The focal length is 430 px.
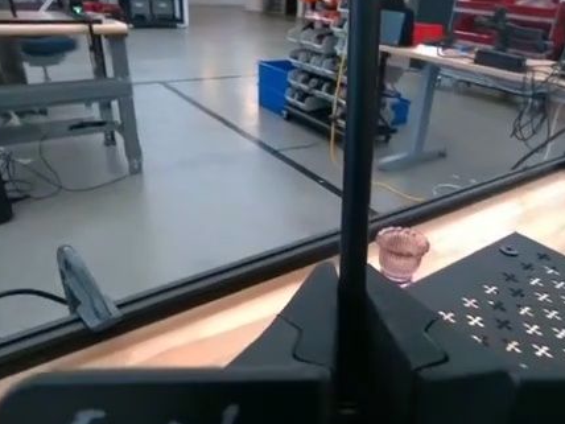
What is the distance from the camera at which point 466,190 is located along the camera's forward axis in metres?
0.578

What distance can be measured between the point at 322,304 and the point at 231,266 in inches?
12.70

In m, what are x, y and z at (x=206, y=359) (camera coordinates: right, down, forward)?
(-0.056, 0.111, 0.323)

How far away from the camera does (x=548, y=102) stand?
194.1cm

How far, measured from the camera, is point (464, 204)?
56.4cm

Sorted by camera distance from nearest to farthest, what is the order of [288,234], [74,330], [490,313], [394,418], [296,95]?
1. [394,418]
2. [490,313]
3. [74,330]
4. [288,234]
5. [296,95]

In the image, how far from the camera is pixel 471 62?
2214 millimetres

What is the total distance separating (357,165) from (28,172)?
2.946m

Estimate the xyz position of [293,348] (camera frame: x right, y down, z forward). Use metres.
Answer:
(0.002, 0.021, 0.065)

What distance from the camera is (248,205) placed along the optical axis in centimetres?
241.7

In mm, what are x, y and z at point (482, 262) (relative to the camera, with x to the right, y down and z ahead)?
(100, 25, 208)

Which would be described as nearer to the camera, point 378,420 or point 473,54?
point 378,420

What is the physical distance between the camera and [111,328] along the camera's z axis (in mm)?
335

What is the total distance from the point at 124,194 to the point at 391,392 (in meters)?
2.551

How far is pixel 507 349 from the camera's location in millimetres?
157

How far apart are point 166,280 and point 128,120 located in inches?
50.10

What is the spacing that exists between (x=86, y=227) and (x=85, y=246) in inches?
6.67

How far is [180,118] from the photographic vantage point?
12.361 ft

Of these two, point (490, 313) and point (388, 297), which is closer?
point (388, 297)

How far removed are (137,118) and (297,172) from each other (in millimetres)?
1668

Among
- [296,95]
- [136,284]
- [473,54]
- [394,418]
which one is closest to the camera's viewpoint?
[394,418]

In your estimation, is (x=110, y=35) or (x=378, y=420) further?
(x=110, y=35)

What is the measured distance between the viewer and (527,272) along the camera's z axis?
0.658ft
